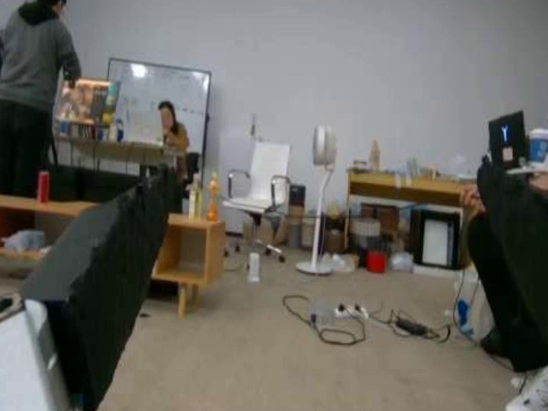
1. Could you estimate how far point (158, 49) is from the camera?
5.09 m, roughly.
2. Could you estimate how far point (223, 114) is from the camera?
5.00 m, roughly.
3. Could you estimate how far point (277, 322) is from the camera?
2.09 m, roughly.
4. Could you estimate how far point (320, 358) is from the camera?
1.70 m, roughly.
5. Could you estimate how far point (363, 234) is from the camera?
3.85 m, roughly.
